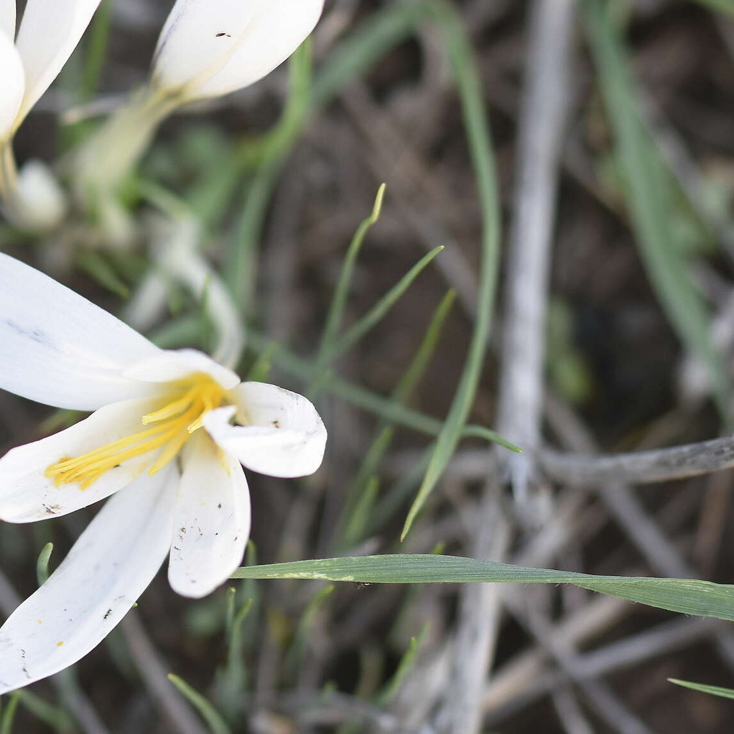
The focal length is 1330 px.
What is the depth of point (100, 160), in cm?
16.4
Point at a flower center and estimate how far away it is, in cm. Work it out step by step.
Pixel: (150, 438)
Endpoints: (55, 485), (223, 390)
Size in pixels = √((223 - 55)² + (485 - 390)²) = 193 px
Physical size ≈ 1.8 cm
Distance from the camera = focal length × physical size / size in pixels = 1330 × 1.8 / 193 = 12.4 cm
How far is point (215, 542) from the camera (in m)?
0.119
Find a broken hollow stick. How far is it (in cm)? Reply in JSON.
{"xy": [713, 448], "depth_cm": 13.1}
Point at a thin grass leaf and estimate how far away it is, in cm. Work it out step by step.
Pixel: (487, 255)
Endpoints: (404, 537), (452, 5)
Size in pixels = √((452 - 404)² + (537 - 5)²) = 534 px
Physical size ≈ 6.0 cm
Distance from the camera = focal length × physical size / size in pixels = 1330 × 6.0 / 534 = 14.9 cm
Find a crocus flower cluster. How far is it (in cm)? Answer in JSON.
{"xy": [1, 300], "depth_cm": 12.2}
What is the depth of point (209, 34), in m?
0.127
